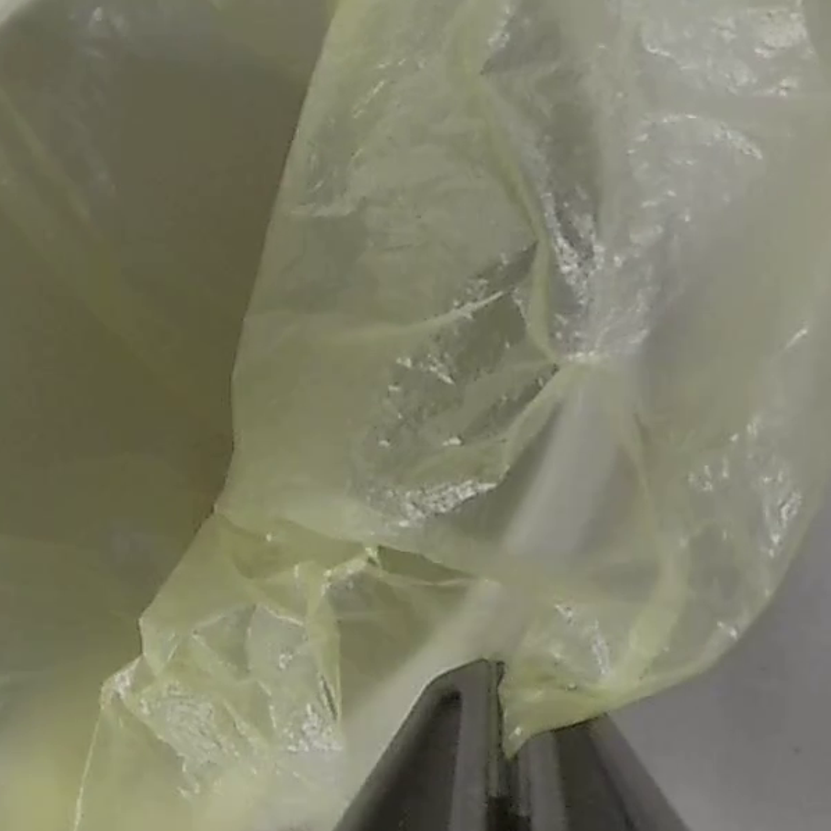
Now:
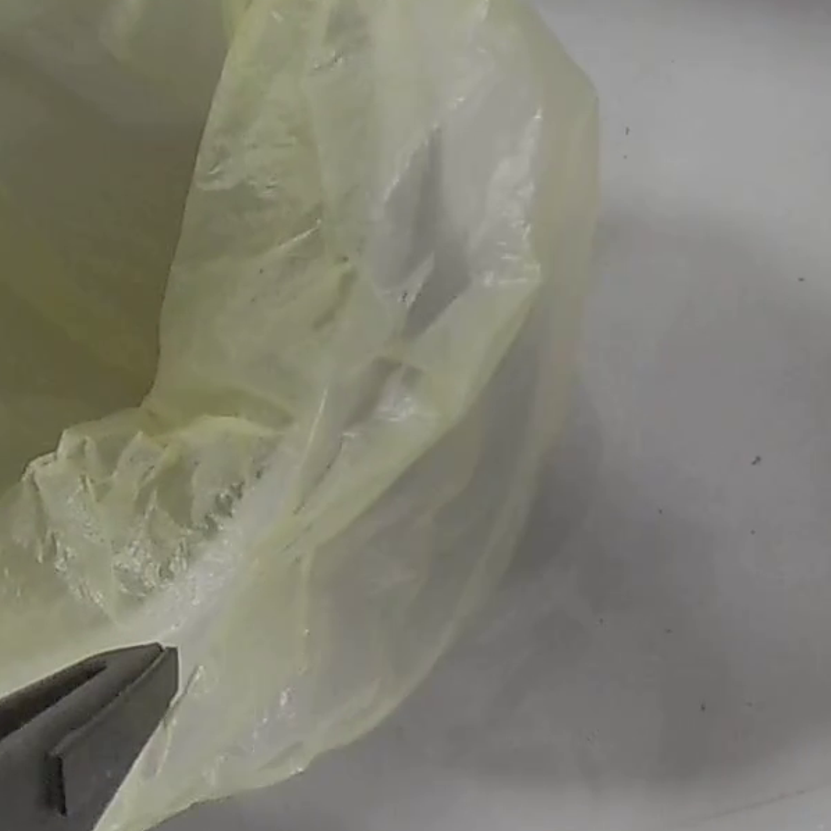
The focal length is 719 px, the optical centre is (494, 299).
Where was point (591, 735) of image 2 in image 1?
[676, 775]
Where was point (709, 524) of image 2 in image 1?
[814, 557]
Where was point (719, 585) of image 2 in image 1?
[821, 623]
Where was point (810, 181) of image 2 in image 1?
out of view
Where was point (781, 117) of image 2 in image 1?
out of view
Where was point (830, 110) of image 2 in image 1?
out of view
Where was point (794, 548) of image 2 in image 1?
out of view
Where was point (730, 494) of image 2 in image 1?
out of view
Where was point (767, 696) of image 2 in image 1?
out of view
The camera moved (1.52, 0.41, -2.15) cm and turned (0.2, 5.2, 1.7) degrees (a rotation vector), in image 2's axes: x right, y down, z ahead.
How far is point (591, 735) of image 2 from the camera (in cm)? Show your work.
Same point in image 1: (676, 775)
Lens distortion: too large to triangulate
Estimated depth ≈ 29.8 cm
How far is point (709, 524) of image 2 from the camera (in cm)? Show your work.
Same point in image 1: (814, 557)
Lens distortion: too large to triangulate
Estimated depth ≈ 31.9 cm
